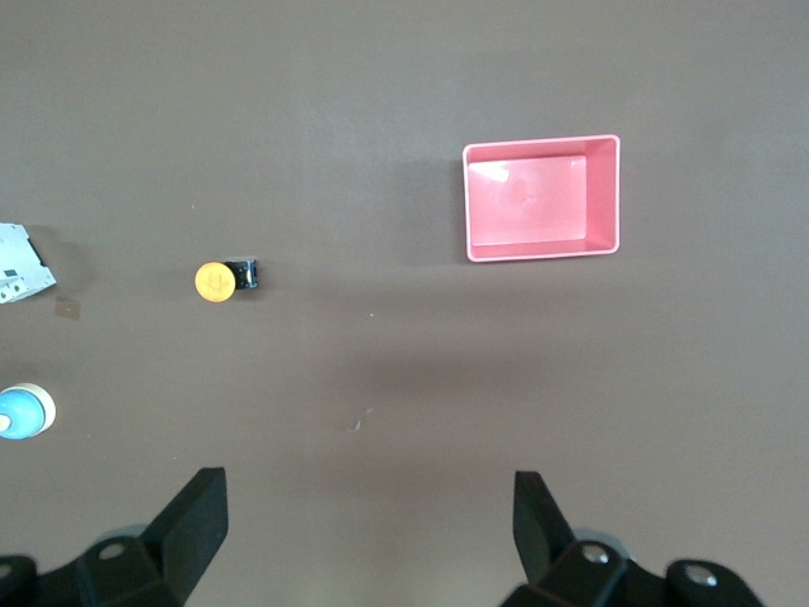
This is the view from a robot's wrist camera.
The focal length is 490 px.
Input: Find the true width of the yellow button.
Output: 38 mm
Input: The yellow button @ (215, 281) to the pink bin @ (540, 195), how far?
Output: 345 mm
